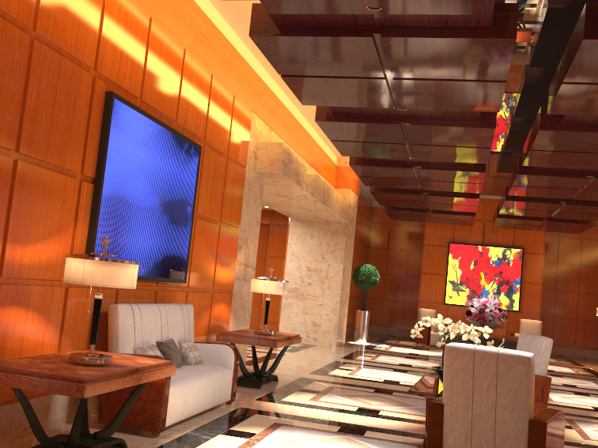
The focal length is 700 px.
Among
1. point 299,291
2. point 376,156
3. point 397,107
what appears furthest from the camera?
point 299,291

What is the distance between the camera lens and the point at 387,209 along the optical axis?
56.1 feet

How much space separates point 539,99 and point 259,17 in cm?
547

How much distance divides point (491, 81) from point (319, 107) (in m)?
2.67

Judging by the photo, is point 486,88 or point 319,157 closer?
point 486,88

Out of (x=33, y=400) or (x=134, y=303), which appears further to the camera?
(x=134, y=303)

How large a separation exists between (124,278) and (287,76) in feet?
11.1

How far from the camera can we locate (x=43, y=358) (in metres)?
4.41

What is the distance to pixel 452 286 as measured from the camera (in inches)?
766

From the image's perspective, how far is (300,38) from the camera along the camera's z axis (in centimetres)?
586

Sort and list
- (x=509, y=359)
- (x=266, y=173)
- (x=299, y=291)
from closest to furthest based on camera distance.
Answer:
1. (x=509, y=359)
2. (x=266, y=173)
3. (x=299, y=291)

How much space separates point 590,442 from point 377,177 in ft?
21.4

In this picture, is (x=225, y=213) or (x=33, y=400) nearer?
(x=33, y=400)

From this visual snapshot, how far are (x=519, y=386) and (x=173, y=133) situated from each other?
12.8 ft

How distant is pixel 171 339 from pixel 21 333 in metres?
1.81

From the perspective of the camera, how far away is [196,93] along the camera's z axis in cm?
726

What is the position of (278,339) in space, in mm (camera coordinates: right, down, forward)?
(-231, 1318, 8006)

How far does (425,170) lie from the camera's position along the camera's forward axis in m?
11.3

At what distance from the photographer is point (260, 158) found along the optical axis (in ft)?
31.7

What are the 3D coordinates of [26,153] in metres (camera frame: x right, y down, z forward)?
(-1.77, -0.46, 4.51)

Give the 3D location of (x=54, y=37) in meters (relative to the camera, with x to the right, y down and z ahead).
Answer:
(-1.66, -1.27, 4.71)

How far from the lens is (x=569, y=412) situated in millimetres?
8878

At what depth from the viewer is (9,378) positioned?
3.85 meters
